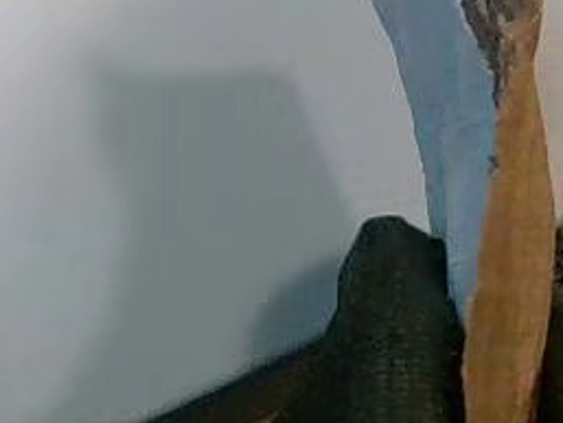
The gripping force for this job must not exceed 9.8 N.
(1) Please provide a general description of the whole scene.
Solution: The photo shows a pale, smooth surface with a broad, soft-edged shadow cast across it. At the right are a blue strip and a brown strip with uneven edges, next to a dark, textured shape that rises from the bottom of the view. The image is somewhat blurry and dimly lit.
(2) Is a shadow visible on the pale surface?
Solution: Yes, a shadow is visible.
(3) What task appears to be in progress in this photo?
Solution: The task cannot be determined with certainty, although the gripper may be handling or approaching the strips of material at the right.
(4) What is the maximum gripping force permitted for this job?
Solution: 9.8 N
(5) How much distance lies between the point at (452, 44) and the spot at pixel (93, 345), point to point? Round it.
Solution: Roughly 0.08 m
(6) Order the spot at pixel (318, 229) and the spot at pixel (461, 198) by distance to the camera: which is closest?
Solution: The spot at pixel (461, 198)
